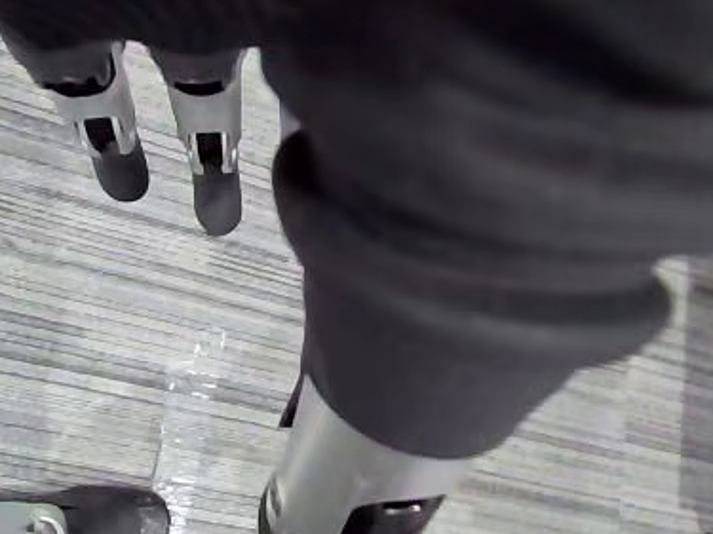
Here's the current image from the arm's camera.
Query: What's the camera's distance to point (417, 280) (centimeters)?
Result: 6.2 centimeters.
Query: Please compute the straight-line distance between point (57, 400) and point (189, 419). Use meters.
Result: 0.131 meters or so.
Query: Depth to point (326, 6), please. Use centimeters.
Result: Approximately 5.4 centimeters.
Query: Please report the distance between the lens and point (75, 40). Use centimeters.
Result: Looks like 9.2 centimeters.
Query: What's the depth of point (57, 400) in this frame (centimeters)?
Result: Close to 53.2 centimeters.
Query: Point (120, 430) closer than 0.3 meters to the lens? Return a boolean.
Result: False
